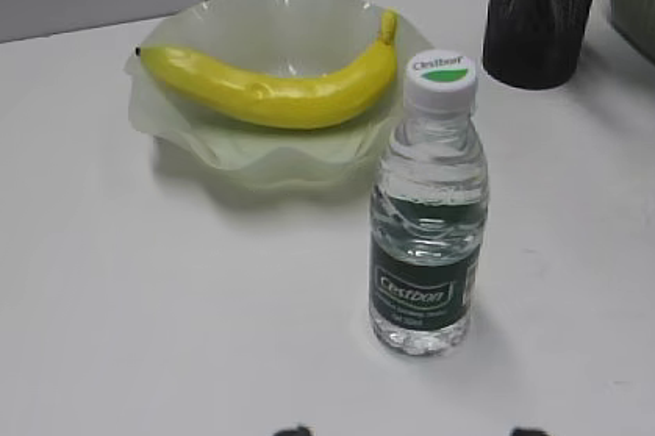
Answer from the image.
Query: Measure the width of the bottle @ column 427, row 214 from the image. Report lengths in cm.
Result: 5.6 cm.
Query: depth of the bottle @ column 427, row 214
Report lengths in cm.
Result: 35.5 cm.
